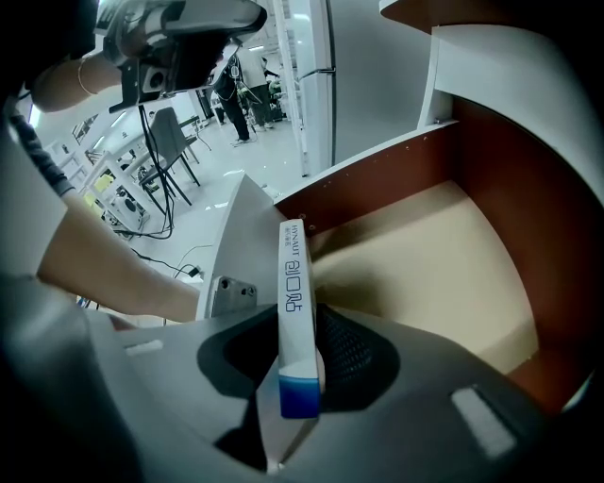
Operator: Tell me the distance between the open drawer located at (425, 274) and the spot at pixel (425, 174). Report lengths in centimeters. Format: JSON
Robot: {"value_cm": 13.4}
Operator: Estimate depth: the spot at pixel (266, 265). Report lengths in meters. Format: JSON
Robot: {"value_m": 0.143}
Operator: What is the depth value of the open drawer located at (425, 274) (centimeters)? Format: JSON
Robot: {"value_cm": 13.5}
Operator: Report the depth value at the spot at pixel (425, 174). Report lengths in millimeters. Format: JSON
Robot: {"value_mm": 152}
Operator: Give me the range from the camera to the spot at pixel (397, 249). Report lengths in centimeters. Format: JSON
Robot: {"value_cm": 16.6}
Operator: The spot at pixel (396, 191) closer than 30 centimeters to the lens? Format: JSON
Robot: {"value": true}
